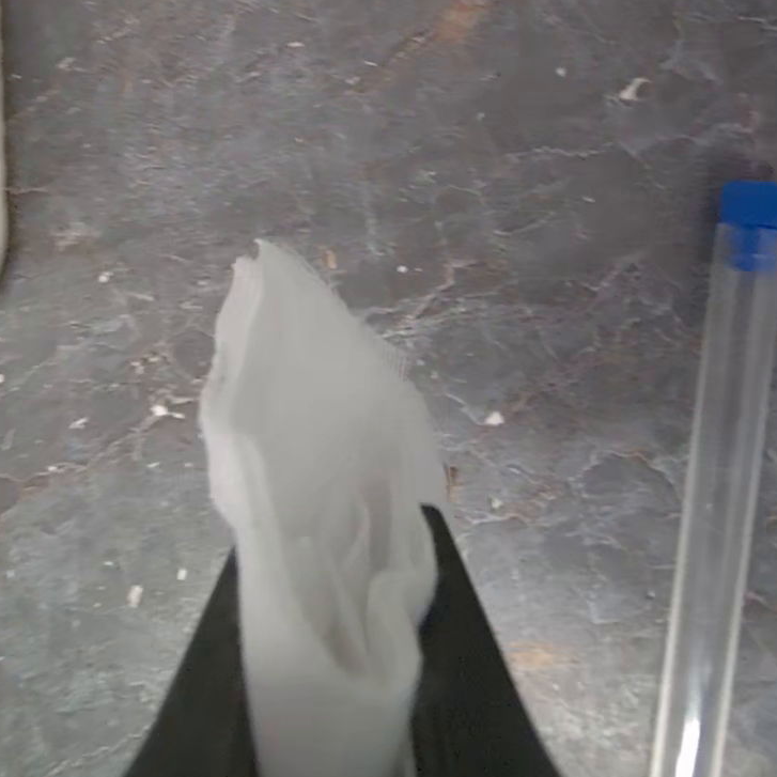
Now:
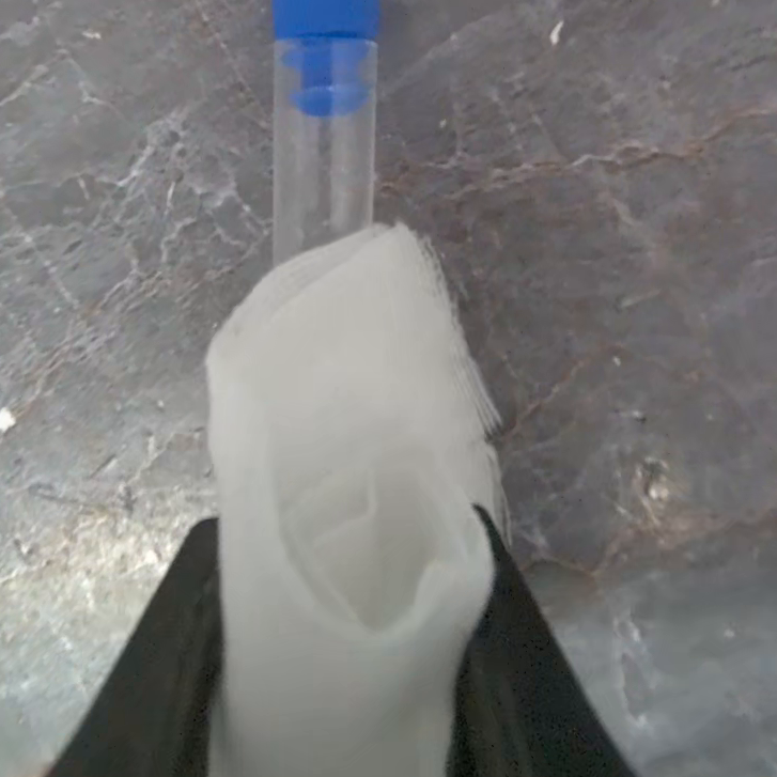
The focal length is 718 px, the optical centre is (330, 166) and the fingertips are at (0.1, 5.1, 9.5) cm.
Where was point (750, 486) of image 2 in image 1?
out of view
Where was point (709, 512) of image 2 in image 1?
out of view
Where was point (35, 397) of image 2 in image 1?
[518, 408]
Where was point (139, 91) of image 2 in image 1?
[614, 236]
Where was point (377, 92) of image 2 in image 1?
out of view
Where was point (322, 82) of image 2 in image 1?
[749, 252]
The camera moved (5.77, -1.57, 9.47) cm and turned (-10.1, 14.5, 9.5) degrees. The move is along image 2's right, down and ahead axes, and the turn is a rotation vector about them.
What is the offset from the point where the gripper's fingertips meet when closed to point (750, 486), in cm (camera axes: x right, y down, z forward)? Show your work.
Same point in image 1: out of view, so can't triangulate
Depth by eye ≈ 11.3 cm
Right of the camera ≈ 6.6 cm
Down from the camera ≈ 4.7 cm
From the fingertips = (right, down, depth) - fingertips = (6.6, 4.7, 11.3) - (0.1, 5.1, 9.5) = (6.5, -0.4, 1.8) cm
If I closed now, would that point be between the fingertips? no
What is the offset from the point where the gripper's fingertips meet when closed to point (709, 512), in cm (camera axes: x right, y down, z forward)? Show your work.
Same point in image 1: out of view, so can't triangulate
Depth by eye ≈ 11.3 cm
Right of the camera ≈ 6.0 cm
Down from the camera ≈ 5.1 cm
From the fingertips = (right, down, depth) - fingertips = (6.0, 5.1, 11.3) - (0.1, 5.1, 9.5) = (5.9, 0.0, 1.8) cm
If I closed now, would that point be between the fingertips? no
